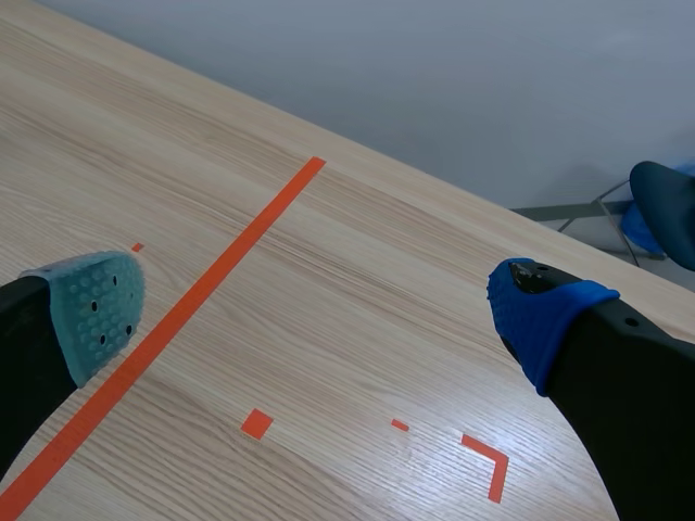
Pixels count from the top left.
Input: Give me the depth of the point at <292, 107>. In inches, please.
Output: The camera is separated from the point at <292, 107> by 40.9in.
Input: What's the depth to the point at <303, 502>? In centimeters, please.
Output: The camera is separated from the point at <303, 502> by 31.6cm.
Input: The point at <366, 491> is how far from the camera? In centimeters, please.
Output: Looking through the camera, the point at <366, 491> is about 32.9cm away.
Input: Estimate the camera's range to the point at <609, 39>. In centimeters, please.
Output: Looking through the camera, the point at <609, 39> is about 105.2cm away.
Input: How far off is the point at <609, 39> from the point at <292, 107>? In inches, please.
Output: The distance of the point at <292, 107> from the point at <609, 39> is about 32.0in.
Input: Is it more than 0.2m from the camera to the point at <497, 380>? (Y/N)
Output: Y.
